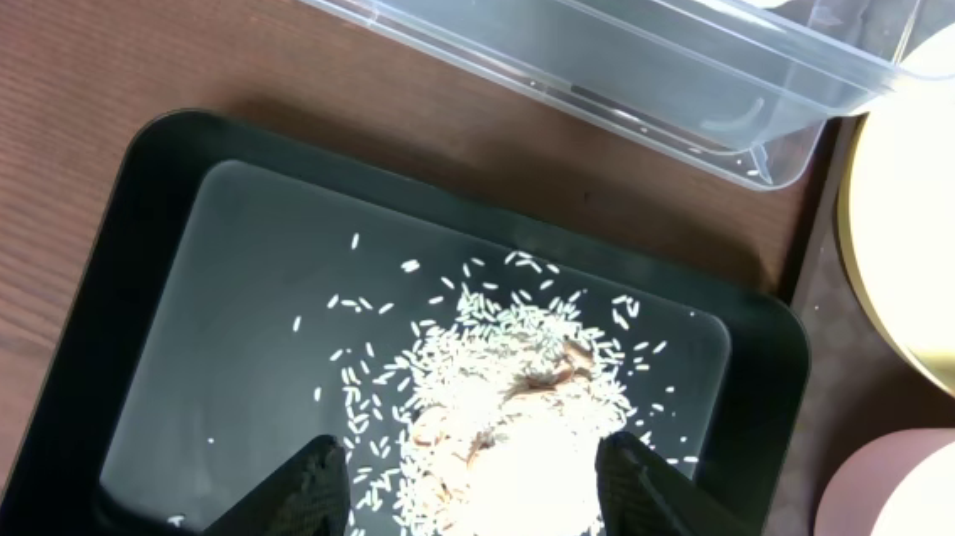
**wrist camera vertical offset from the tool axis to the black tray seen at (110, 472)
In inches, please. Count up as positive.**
-4.3

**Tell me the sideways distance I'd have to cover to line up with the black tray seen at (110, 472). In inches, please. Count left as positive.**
+6.0

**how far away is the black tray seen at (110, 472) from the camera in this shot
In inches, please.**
9.2

